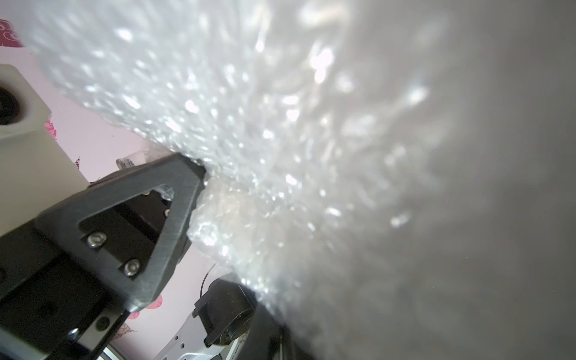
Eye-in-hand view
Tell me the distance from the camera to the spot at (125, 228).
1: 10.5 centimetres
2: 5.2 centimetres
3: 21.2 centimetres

1

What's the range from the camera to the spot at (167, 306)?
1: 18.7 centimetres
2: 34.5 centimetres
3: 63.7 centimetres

3

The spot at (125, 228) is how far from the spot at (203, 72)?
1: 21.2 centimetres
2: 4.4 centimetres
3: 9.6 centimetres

3

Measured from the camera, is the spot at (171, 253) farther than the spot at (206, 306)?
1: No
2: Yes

1

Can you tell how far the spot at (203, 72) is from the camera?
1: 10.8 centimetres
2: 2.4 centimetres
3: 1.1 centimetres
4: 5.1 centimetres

4

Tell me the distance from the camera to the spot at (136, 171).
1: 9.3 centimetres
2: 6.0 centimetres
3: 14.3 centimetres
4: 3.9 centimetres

1

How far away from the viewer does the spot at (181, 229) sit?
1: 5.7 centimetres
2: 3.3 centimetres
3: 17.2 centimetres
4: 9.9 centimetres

4

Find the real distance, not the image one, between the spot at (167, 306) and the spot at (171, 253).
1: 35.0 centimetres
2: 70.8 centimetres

2

